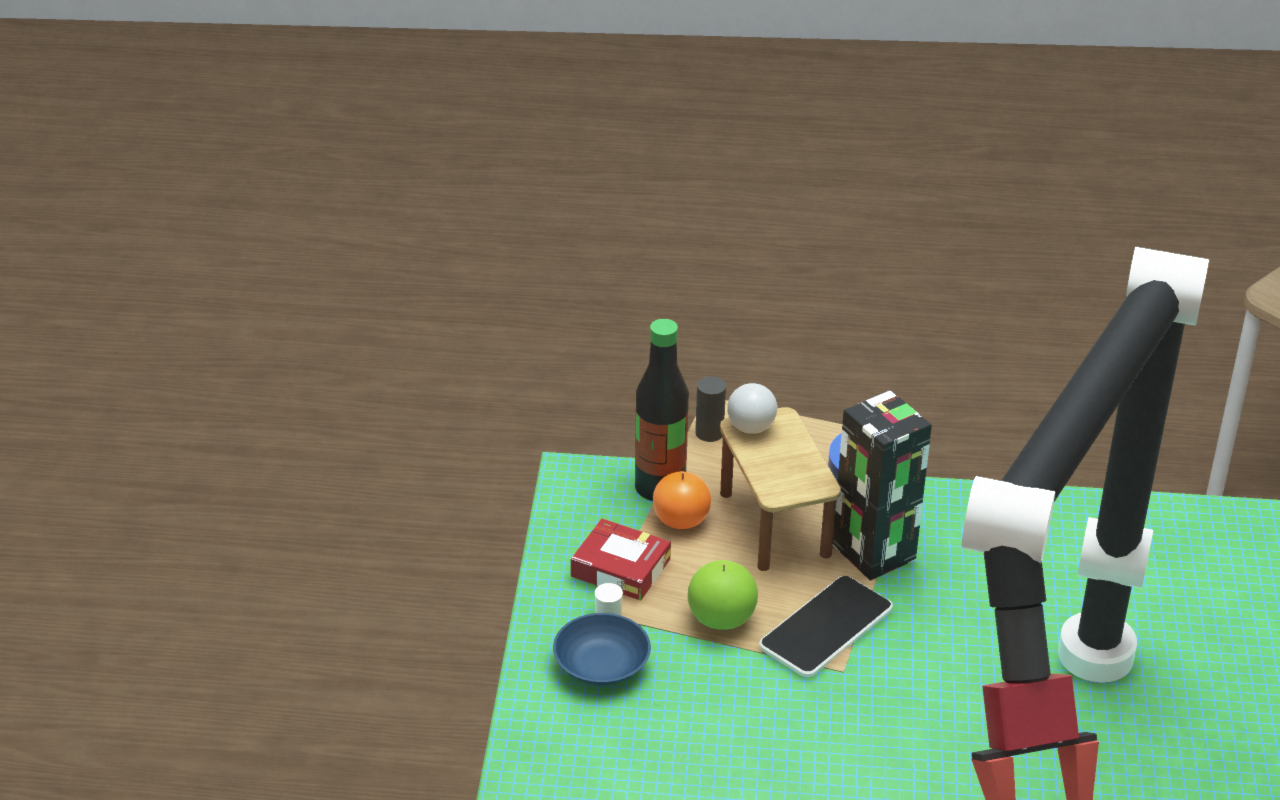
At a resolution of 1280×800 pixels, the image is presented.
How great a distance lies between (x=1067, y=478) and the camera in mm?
1933

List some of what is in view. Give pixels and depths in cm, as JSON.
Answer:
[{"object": "cylinder", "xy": [608, 599], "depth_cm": 247.6}, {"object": "ball", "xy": [752, 408], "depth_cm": 255.0}]

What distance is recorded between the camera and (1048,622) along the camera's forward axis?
2501 mm

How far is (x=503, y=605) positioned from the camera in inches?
151.75

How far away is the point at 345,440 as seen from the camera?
419.3 centimetres

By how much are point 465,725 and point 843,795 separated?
1.43m

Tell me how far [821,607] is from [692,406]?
179.9cm

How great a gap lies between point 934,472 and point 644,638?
5.857 feet

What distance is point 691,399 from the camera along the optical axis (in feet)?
14.11

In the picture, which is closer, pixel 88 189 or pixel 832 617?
pixel 832 617

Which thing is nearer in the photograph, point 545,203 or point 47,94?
point 545,203

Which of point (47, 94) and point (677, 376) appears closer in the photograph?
point (677, 376)

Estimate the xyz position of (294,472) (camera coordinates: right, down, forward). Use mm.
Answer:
(-624, 131, 4120)

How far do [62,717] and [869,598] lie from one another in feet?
5.42

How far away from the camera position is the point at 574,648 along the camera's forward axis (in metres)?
2.45

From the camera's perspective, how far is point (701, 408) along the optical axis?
8.888 ft

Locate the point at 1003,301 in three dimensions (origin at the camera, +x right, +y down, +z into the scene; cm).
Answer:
(72.7, -19.7, 456.0)

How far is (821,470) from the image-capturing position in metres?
2.54
